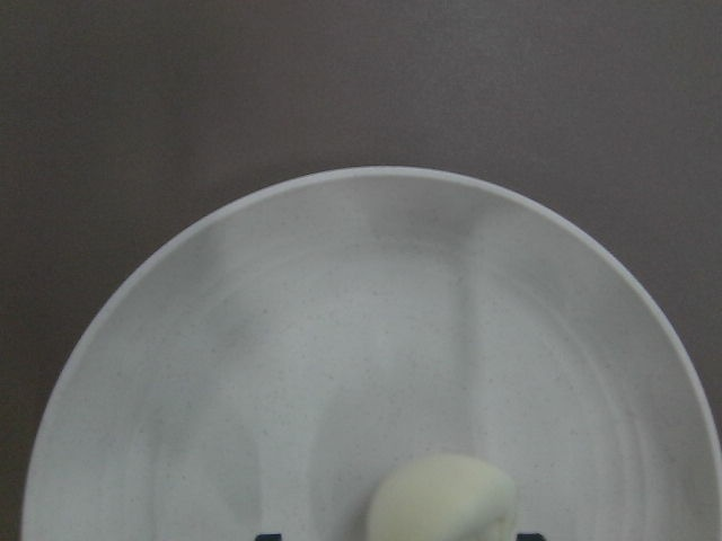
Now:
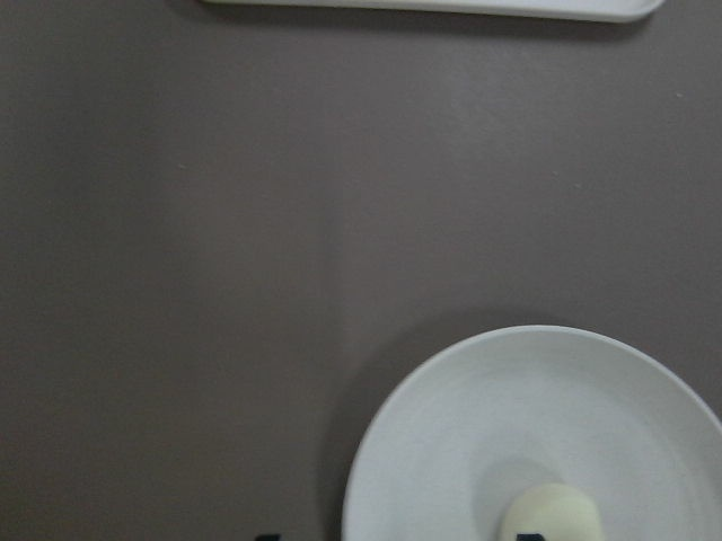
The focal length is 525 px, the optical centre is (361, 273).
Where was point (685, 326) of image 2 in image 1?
[701, 213]
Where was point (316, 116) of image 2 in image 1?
out of view
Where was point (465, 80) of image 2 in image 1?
out of view
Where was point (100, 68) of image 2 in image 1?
out of view
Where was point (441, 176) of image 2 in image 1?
out of view
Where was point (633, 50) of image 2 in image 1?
out of view
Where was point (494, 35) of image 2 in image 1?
out of view
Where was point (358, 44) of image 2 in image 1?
out of view
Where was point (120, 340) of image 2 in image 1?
out of view
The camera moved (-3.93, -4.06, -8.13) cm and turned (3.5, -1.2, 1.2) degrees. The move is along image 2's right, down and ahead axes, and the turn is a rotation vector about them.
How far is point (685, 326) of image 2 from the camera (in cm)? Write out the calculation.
Match in image 1: (701, 213)
Lens distortion: small
Without the rotation = (701, 213) rotated by (-3.5, 1.2, -1.2) degrees = (714, 237)
Parallax in y = 237 − 326 = -89 px
Pixels from centre = 237 − 273 = -36 px
Depth = (focal length × move down − pixels from centre × move ahead) ÷ parallax = (525 × (-4.06) − (-36) × (-8.13)) ÷ (-89) = (-2131.5 − 292.68) ÷ (-89) = -2424.18 ÷ (-89) = 27.2 cm
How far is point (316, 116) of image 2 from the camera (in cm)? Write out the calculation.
Match in image 1: out of view, so can't triangulate
Depth ≈ 28.2 cm
